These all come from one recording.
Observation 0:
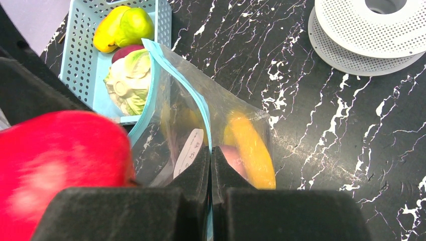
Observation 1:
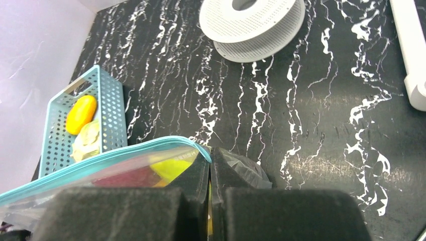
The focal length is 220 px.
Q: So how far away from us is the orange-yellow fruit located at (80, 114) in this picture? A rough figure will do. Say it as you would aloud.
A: fifty-nine centimetres
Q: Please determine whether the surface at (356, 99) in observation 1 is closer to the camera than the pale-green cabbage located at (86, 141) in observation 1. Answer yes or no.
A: yes
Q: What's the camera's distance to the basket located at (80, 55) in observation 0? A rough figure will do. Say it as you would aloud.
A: forty-seven centimetres
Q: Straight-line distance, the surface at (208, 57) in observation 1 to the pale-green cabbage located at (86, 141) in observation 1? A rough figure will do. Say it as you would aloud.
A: thirty-two centimetres
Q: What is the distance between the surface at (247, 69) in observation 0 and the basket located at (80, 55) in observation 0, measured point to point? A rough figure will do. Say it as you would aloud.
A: thirty-six centimetres
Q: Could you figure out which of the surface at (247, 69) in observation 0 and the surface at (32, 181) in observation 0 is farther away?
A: the surface at (247, 69) in observation 0
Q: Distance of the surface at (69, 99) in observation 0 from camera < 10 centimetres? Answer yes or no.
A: no
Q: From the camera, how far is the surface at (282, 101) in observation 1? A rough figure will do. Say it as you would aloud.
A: thirty-eight centimetres
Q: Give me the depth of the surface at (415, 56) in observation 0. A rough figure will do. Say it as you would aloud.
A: thirty-five centimetres
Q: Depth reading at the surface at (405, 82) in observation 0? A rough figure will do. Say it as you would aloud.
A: thirty-six centimetres
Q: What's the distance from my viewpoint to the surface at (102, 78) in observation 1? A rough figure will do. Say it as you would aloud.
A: fifty-three centimetres
